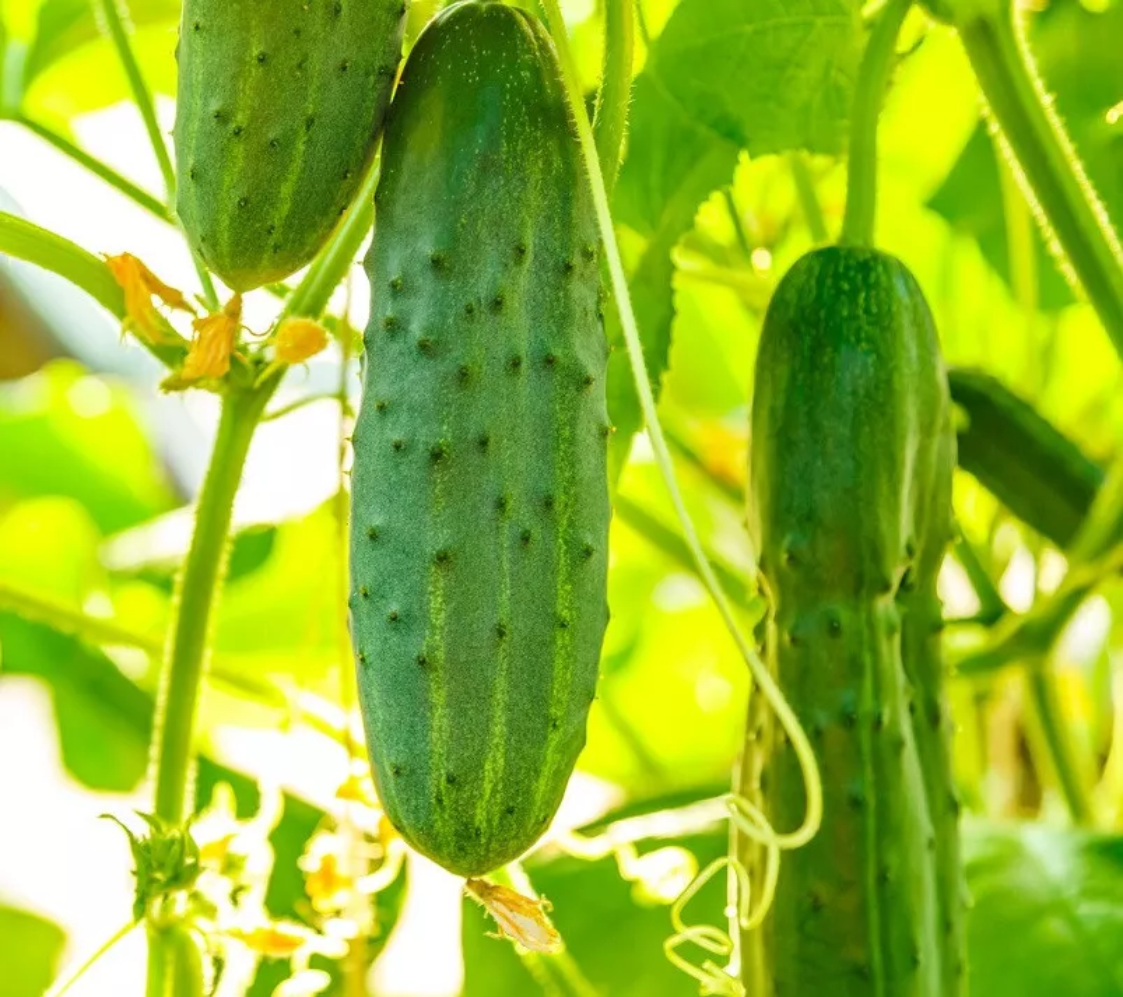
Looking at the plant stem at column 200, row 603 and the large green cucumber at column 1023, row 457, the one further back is the large green cucumber.
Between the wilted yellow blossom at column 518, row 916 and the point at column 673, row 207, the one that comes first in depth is the wilted yellow blossom at column 518, row 916.
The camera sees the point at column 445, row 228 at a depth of 36.3 cm.
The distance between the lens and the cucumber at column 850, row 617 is 41.1 cm.
